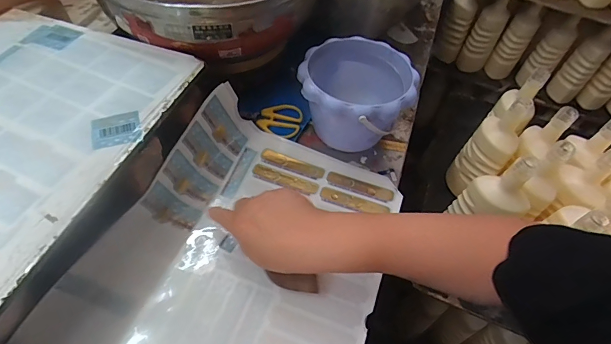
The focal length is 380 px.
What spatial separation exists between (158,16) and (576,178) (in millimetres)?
715

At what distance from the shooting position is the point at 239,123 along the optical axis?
0.541 metres

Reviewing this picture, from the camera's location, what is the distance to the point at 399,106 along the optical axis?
0.483 meters

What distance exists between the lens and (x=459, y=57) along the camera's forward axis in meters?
1.173

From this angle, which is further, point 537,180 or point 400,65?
point 537,180

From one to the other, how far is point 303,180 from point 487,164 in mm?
427

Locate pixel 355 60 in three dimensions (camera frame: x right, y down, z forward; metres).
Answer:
(0.075, -0.167, 0.576)

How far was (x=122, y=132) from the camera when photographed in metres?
0.398

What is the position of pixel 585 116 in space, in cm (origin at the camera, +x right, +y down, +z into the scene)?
(85.5, -16.8, 117.2)

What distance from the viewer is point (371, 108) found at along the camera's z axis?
1.537 feet

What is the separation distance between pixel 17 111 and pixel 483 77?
1.175 meters

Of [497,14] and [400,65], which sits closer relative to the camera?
[400,65]

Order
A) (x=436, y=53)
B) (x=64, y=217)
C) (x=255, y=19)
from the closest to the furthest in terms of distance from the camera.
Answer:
(x=64, y=217) < (x=255, y=19) < (x=436, y=53)

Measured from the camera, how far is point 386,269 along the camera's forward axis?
376mm

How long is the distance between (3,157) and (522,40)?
1.186m

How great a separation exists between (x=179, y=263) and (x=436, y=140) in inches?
34.88

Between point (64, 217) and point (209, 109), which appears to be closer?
point (64, 217)

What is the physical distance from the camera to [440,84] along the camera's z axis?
125.3 centimetres

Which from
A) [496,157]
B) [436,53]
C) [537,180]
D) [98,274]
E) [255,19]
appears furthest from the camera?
[436,53]

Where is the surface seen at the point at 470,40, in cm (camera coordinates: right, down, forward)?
(48.0, -38.1, 111.8)

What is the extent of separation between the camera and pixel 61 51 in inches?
18.65

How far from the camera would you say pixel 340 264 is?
376 millimetres

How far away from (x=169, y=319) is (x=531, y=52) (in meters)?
1.189
